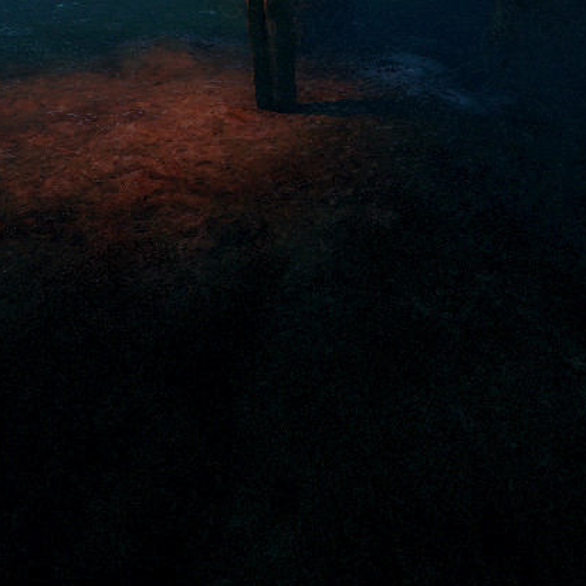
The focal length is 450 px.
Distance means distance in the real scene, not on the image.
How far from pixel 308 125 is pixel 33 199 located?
312 centimetres

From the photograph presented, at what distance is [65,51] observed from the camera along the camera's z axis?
27.1 feet

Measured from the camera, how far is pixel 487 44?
6904mm

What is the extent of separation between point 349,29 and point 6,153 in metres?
7.30

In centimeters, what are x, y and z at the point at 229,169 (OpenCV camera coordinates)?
(-66, -135, 482)

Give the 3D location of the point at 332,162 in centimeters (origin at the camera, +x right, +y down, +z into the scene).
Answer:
(45, -148, 489)

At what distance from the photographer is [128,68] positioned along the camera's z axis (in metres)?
7.43

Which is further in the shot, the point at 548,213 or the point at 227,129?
the point at 227,129

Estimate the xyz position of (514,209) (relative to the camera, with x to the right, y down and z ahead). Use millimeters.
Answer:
(2166, -832, 4138)

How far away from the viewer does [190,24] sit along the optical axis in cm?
1003

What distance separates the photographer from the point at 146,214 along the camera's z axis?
425 centimetres

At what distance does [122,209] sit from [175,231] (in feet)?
2.08

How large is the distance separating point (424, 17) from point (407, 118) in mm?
5279

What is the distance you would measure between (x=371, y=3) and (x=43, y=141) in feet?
28.5

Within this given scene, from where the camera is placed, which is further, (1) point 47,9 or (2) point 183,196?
(1) point 47,9

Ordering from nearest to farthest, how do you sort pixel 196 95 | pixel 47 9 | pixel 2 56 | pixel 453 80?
pixel 196 95
pixel 453 80
pixel 2 56
pixel 47 9

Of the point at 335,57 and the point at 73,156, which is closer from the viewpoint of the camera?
the point at 73,156

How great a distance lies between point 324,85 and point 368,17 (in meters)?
5.27

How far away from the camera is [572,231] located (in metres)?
3.85

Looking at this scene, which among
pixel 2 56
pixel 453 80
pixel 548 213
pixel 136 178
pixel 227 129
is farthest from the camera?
pixel 2 56

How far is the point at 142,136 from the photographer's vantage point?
17.7 ft

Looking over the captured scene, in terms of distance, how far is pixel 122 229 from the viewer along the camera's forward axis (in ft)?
13.6

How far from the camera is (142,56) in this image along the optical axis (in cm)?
778
